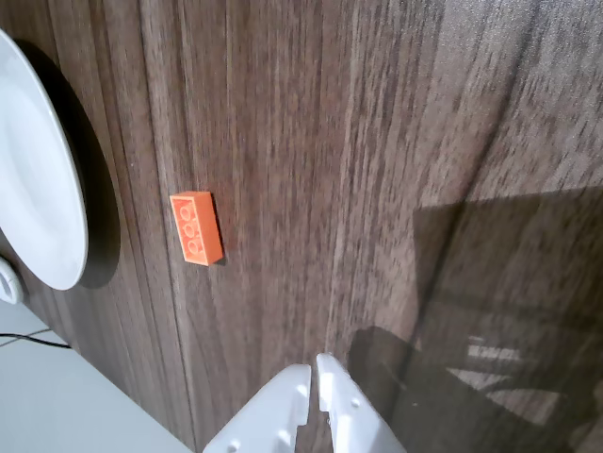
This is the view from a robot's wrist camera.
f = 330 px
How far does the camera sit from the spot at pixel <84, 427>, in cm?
40

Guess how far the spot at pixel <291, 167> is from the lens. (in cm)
13

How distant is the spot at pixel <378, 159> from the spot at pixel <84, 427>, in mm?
466

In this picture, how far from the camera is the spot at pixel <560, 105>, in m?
0.08

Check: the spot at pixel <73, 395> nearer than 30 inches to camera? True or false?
true

